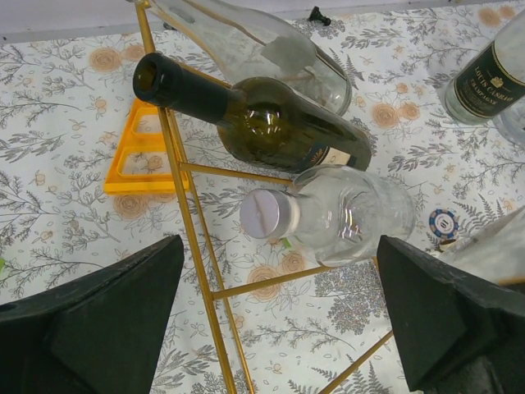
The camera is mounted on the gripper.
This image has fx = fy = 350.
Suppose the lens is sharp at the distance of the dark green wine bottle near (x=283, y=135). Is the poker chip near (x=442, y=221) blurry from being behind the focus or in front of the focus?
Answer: behind the focus
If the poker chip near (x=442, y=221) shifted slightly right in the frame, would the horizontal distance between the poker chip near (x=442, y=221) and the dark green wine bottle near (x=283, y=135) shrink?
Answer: no
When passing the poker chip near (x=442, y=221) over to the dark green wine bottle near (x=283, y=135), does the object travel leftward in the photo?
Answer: yes
